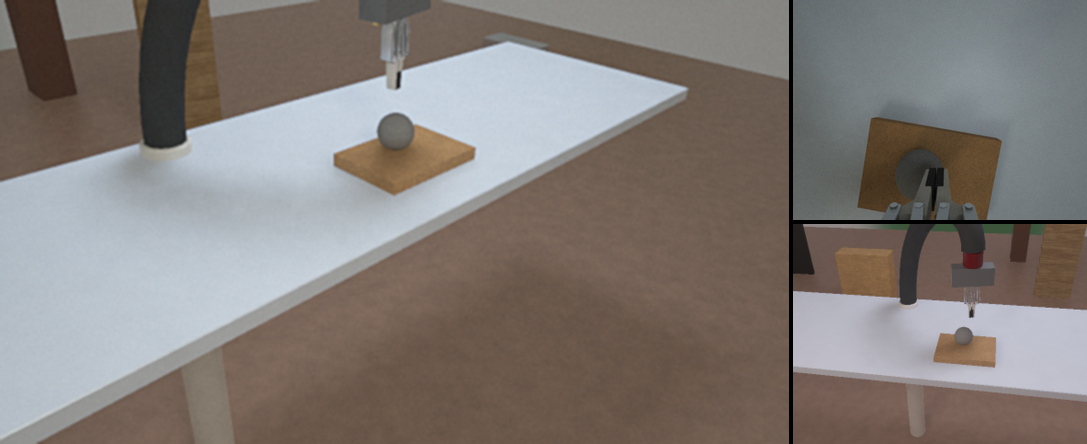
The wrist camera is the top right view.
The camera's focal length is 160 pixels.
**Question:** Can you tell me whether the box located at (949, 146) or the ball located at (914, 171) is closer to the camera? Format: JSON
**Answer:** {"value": "ball"}

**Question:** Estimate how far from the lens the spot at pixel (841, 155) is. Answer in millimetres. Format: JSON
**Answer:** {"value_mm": 282}

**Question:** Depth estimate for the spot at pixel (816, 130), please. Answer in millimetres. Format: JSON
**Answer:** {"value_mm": 281}

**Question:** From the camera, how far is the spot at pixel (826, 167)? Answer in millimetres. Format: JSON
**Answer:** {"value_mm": 283}

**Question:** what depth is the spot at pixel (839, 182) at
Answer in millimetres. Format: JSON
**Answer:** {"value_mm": 284}

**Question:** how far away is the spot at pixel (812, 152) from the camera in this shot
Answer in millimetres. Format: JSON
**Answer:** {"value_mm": 283}

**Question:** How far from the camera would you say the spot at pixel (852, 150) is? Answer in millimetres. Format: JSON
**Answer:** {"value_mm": 281}

